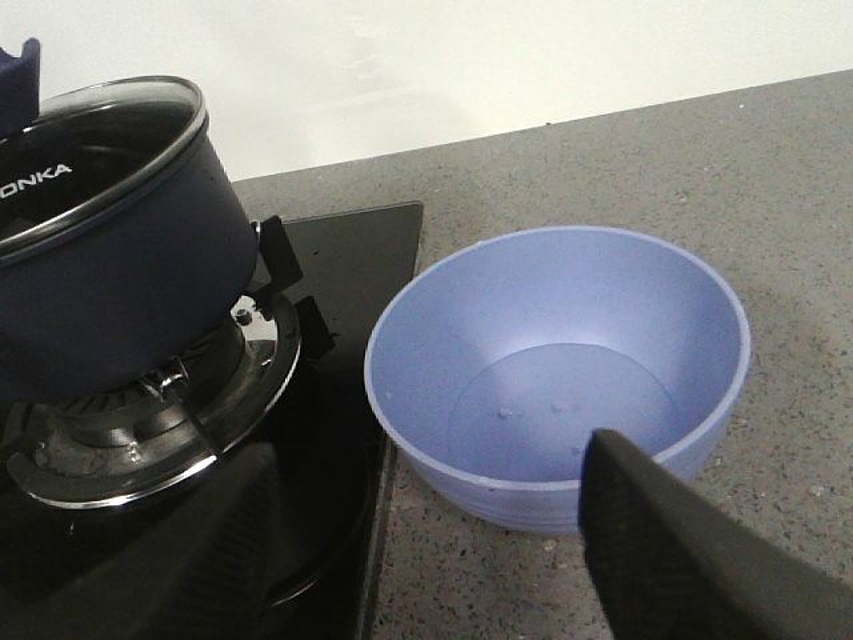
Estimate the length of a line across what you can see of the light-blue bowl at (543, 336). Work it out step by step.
Physical size ~ 13.9 cm
Opposite edges: (397, 446), (733, 292)
Size in pixels = sqrt((733 - 397)**2 + (446 - 292)**2) = 370 px
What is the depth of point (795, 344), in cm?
31.8
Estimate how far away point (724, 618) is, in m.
0.066
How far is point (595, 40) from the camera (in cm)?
52.4
